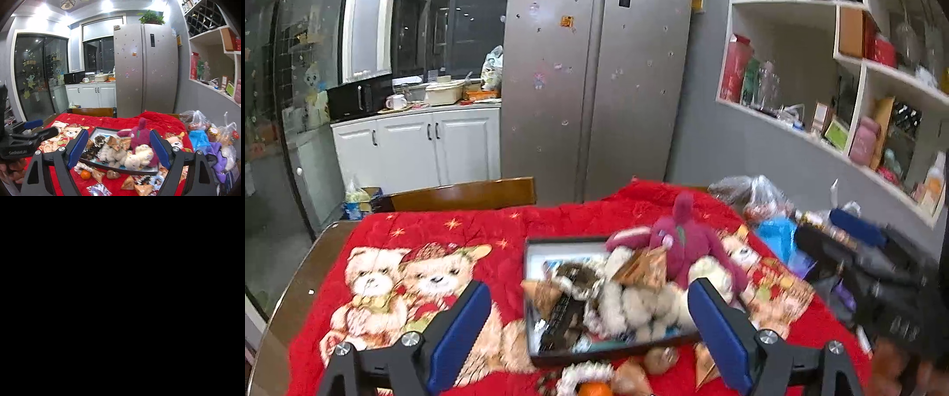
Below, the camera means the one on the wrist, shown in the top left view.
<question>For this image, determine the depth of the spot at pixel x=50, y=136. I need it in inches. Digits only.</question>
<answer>4.7</answer>
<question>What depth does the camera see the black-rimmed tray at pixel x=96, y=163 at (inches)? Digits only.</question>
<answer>10.6</answer>
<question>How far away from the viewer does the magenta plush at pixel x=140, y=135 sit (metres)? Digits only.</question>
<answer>0.321</answer>
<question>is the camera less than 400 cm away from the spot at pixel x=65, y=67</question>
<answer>Yes</answer>
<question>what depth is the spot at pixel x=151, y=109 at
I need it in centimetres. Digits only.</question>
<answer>133.7</answer>
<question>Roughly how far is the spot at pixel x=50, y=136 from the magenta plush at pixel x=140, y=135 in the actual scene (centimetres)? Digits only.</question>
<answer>29.0</answer>
